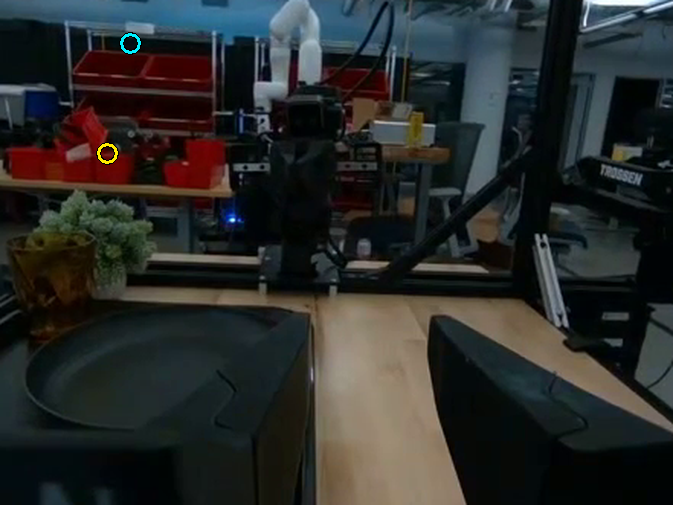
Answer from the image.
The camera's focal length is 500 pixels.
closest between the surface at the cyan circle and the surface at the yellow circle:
surface at the yellow circle
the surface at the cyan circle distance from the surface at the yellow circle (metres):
2.4
